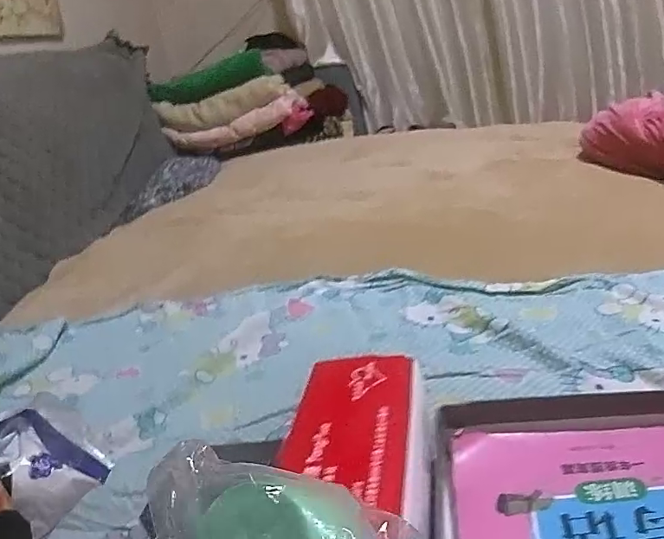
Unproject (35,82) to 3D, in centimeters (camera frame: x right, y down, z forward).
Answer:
(-75.9, -55.6, 122.8)

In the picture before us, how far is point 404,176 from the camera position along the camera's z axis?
3.806ft

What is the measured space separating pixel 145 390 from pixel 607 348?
463 mm

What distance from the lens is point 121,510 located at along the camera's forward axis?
35.7 cm

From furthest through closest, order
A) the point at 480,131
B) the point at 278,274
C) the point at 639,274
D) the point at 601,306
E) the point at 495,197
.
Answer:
the point at 480,131 → the point at 495,197 → the point at 278,274 → the point at 639,274 → the point at 601,306

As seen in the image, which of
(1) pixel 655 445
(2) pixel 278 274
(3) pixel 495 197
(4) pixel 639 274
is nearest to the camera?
(1) pixel 655 445

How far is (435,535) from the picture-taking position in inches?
10.50

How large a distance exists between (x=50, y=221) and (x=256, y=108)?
39.27 inches

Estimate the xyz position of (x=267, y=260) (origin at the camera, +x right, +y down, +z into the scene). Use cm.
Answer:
(-9.5, -1.4, 79.4)

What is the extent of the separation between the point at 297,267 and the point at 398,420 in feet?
1.595

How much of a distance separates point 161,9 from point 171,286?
8.085 ft

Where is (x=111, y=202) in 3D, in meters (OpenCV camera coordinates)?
(-0.602, -0.214, 1.404)

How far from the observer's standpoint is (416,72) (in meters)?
2.733

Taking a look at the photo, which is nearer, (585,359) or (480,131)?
(585,359)

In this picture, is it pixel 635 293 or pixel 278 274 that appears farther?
pixel 278 274

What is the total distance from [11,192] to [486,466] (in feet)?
3.637

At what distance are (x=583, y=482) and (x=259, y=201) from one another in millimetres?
976

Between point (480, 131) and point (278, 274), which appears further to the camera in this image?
point (480, 131)

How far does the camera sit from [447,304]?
56.9 cm

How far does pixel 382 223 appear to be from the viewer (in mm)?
868

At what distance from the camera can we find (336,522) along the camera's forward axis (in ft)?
0.304

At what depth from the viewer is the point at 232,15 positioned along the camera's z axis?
104.16 inches

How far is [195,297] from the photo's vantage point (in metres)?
0.719
